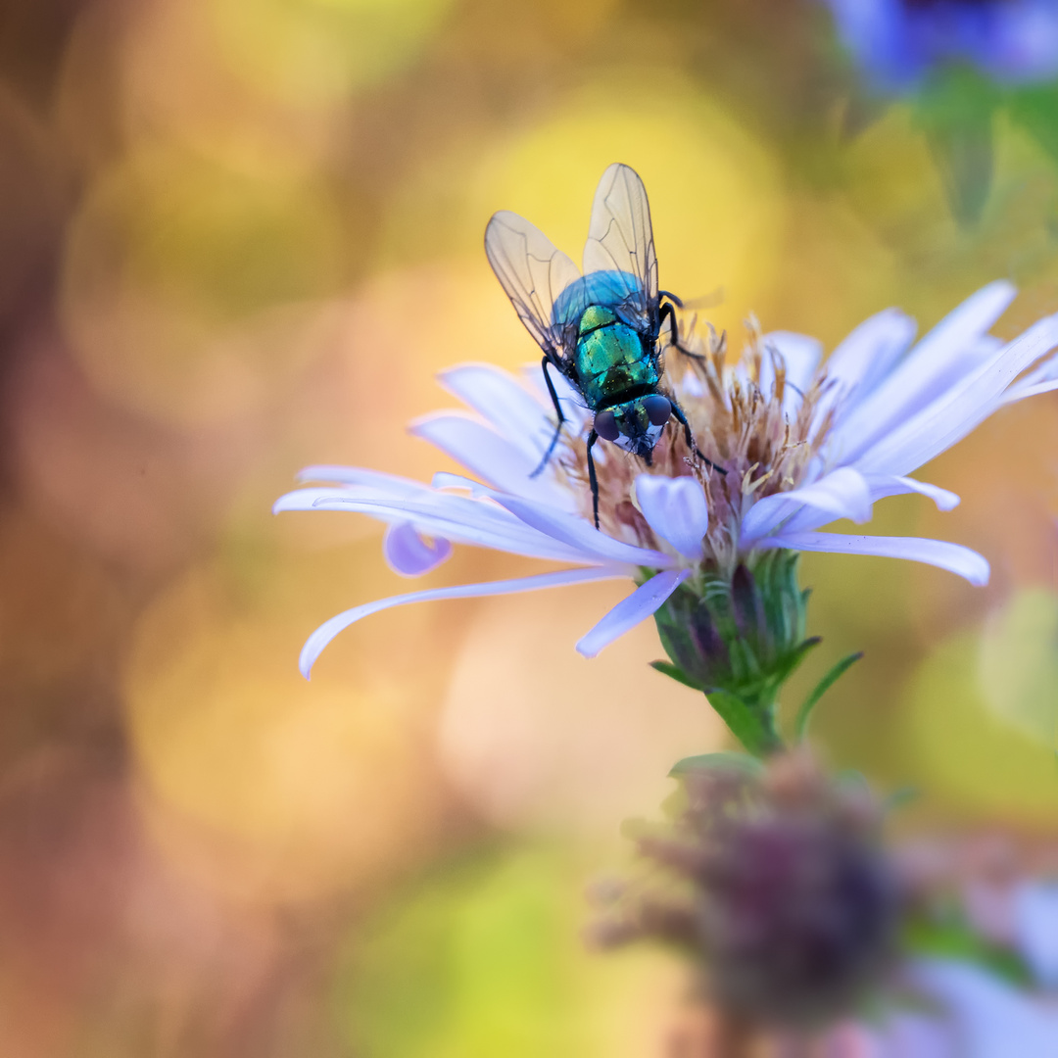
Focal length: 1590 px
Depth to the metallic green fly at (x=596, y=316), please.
roughly 6.3cm
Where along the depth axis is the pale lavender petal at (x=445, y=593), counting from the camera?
roughly 5.4cm
